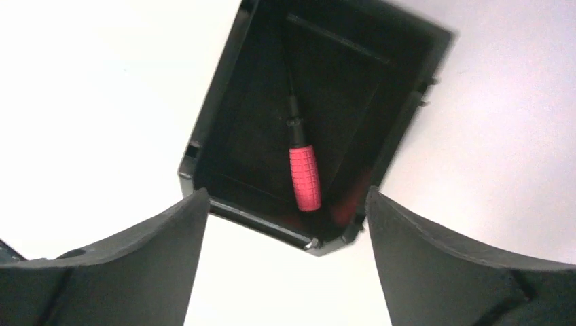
The real-world distance between the surface at [13, 99] and the surface at [504, 231] is approximately 434 millimeters.
The real-world distance between the surface at [82, 155] and the surface at [365, 270] is approximately 269 millimeters.
The real-world distance between the surface at [80, 56] and the surface at [222, 246] is approximately 193 millimeters.
In the depth comparison of the surface at [504, 231] and the surface at [80, 56], the closer one is the surface at [80, 56].
The estimated depth of the surface at [365, 270] from the camera is 273 millimeters.
Looking at the surface at [82, 155] and the surface at [104, 270], the one further back is the surface at [82, 155].
